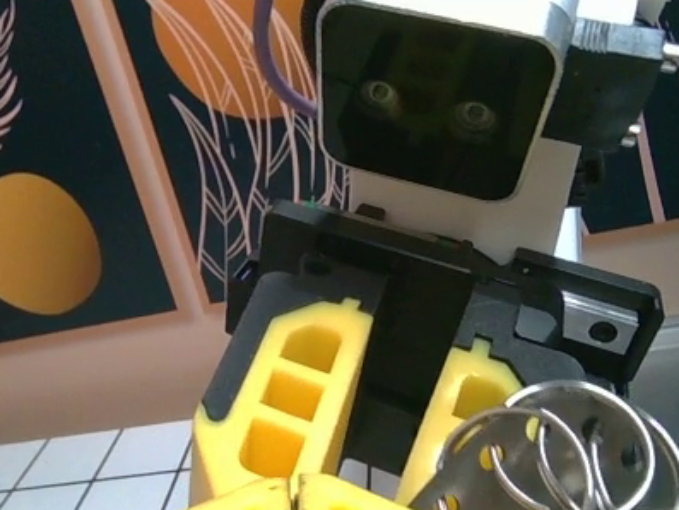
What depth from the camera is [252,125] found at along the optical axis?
28.22 inches

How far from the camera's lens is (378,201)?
0.546ft

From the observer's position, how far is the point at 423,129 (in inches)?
5.22

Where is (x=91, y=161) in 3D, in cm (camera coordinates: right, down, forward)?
(-27.9, -10.5, 74.0)

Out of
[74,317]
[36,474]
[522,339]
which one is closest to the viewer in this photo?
[522,339]

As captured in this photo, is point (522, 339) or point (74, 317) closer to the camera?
point (522, 339)

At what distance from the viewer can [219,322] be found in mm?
802

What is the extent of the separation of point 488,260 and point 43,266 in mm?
741

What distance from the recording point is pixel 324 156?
0.727 m

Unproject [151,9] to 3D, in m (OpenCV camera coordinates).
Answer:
(-0.193, -0.251, 0.679)

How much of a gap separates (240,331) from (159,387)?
74.0 centimetres

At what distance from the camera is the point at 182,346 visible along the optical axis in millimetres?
813

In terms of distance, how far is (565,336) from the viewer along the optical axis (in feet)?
0.532

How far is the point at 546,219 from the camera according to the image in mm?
155

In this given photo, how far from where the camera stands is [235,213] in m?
0.751

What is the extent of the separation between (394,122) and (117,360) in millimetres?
768

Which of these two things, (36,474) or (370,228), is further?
(36,474)

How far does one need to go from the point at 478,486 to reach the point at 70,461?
72.9 centimetres

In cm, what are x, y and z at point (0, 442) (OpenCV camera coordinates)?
(-46.3, 25.6, 88.0)

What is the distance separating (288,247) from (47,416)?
2.696 feet

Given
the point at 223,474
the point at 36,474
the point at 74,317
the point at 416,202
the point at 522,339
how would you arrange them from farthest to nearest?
the point at 74,317
the point at 36,474
the point at 416,202
the point at 522,339
the point at 223,474

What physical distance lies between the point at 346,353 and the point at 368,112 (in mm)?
48

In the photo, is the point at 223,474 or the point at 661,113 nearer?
the point at 223,474
